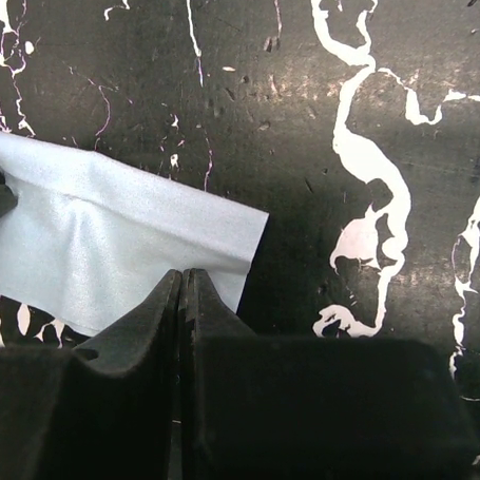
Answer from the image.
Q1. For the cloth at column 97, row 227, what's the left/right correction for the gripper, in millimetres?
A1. 33 to the left

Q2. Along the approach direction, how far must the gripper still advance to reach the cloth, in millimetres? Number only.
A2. 21

